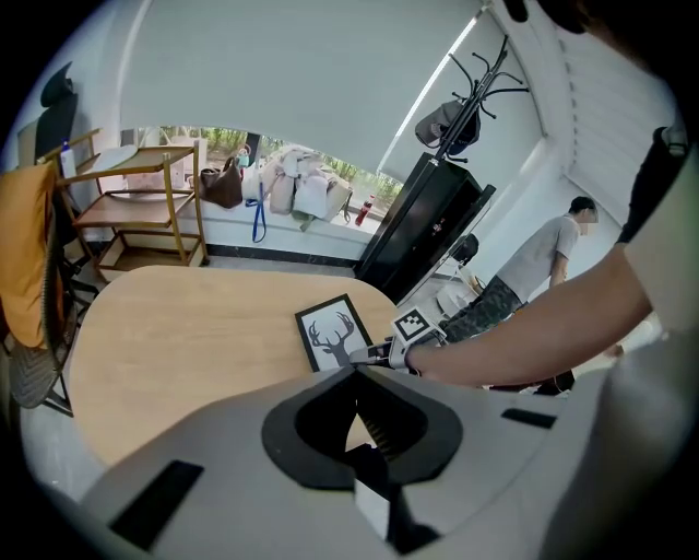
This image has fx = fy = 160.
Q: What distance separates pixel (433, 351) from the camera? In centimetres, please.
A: 25.5
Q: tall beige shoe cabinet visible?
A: no
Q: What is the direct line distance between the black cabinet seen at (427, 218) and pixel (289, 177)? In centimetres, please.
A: 75.4
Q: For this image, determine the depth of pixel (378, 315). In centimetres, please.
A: 55.8
